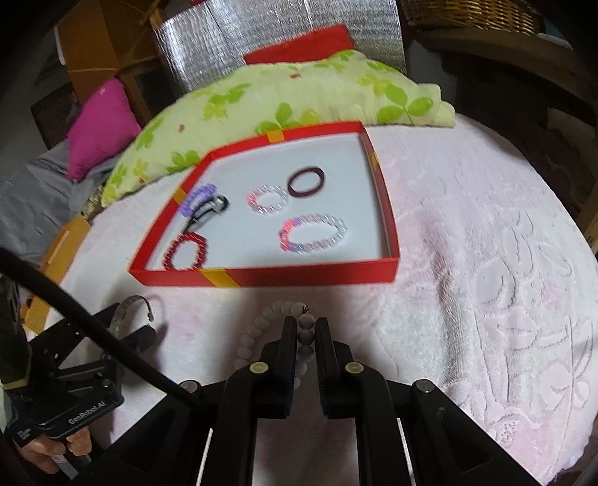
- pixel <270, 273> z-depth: 6.6 in.
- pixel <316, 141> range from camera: 12.7 in.
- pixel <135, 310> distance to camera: 8.2 in.
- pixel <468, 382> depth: 4.1 in.
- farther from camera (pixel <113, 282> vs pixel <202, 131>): Pixel <202, 131>.
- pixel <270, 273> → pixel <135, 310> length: 7.0 in.
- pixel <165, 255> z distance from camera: 9.1 in.
